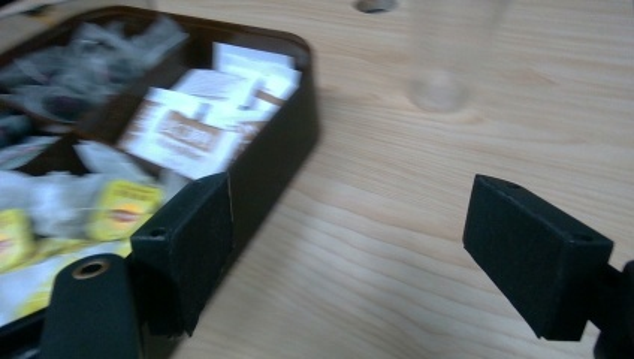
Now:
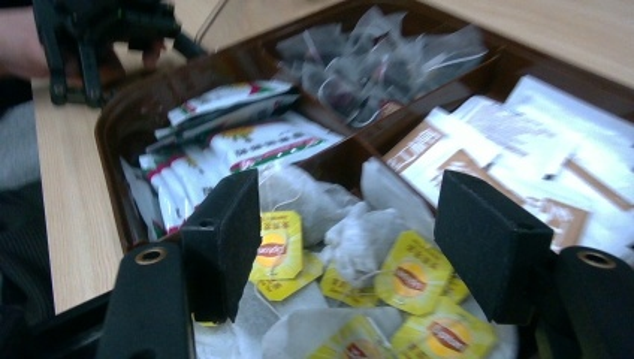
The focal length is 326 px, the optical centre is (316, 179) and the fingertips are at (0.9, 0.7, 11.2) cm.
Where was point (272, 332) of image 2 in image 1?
out of view
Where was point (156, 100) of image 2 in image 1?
out of view
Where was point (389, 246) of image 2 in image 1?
[94, 197]
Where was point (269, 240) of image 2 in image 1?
out of view
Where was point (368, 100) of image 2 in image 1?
[96, 101]
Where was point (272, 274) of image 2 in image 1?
[5, 265]
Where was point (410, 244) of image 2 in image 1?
[115, 189]
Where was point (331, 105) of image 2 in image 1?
[55, 115]
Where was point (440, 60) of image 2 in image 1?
[154, 50]
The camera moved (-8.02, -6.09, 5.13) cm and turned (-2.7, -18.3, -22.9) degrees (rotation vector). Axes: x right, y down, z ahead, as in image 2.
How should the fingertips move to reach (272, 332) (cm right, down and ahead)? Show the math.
Match in image 1: out of view, so can't triangulate
Depth by eye ≈ 12.7 cm
Right of the camera = (x − centre x) × depth ÷ focal length = (272 − 316) × 12.7 ÷ 326 = -1.7 cm
Down from the camera = (y − centre y) × depth ÷ focal length = (332 − 179) × 12.7 ÷ 326 = 6.0 cm
Offset = (right, down, depth) − fingertips = (-1.7, 6.0, 12.7) − (0.9, 0.7, 11.2) = (-2.6, 5.3, 1.5) cm
Is that point where the fingertips would close? no
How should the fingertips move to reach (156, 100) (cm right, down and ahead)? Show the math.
Match in image 1: out of view, so can't triangulate
Depth by eye ≈ 23.3 cm
Right of the camera = (x − centre x) × depth ÷ focal length = (156 − 316) × 23.3 ÷ 326 = -11.4 cm
Down from the camera = (y − centre y) × depth ÷ focal length = (100 − 179) × 23.3 ÷ 326 = -5.6 cm
Offset = (right, down, depth) − fingertips = (-11.4, -5.6, 23.3) − (0.9, 0.7, 11.2) = (-12.3, -6.3, 12.1) cm
Is that point where the fingertips would close? no
